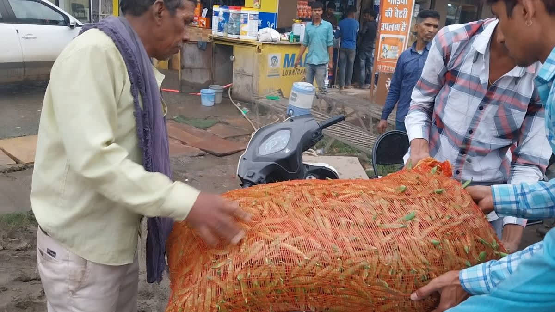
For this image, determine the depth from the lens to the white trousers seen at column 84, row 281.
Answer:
186.5 cm.
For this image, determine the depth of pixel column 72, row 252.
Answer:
184.3 cm.
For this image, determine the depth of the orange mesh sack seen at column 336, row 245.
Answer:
166.0 cm.
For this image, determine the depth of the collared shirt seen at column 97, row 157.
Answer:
163.8 cm.
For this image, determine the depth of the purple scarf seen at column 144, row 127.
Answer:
179.9 cm.
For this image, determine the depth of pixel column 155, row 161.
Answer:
183.9 cm.
